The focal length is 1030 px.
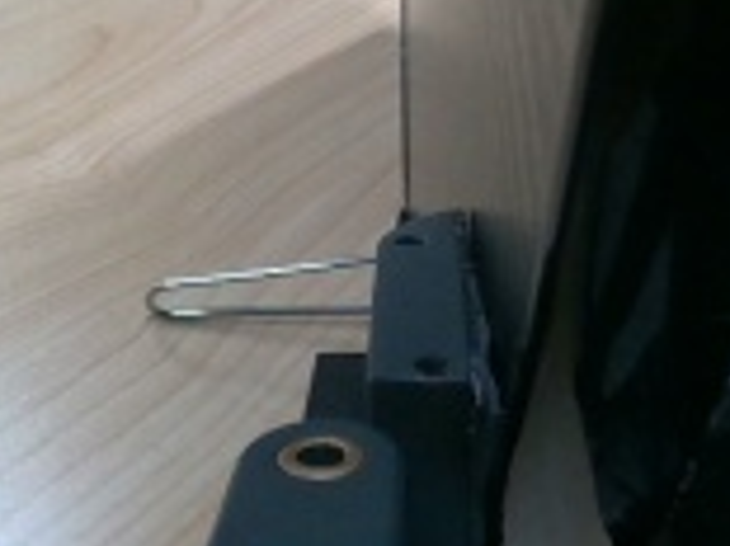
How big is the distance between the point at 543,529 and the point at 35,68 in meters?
0.285

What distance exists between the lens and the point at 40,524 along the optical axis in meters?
0.241

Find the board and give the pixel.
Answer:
[492, 54]

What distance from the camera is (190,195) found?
0.315 m

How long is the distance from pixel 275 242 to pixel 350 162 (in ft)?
0.155

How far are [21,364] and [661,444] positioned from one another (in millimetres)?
222

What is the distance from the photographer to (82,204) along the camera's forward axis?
0.989 ft

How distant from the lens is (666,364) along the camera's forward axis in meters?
0.067

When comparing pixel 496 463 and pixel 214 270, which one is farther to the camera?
pixel 214 270

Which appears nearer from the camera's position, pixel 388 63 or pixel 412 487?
pixel 412 487

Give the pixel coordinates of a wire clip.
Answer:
(256,289)

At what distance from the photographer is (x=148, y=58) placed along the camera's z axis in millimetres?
345

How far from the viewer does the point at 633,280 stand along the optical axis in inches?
2.51

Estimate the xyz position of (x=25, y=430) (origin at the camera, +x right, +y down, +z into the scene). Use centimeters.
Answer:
(-8.2, 3.9, 25.4)

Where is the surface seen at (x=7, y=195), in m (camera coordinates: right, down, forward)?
(-0.100, -0.022, 0.295)

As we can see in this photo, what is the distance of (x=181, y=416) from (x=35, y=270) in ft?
0.190

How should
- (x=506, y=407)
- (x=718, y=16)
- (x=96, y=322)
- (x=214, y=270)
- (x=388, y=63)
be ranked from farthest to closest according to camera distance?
(x=388, y=63), (x=214, y=270), (x=96, y=322), (x=506, y=407), (x=718, y=16)

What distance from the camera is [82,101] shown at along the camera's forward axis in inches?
12.84

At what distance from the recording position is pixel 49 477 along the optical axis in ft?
0.816
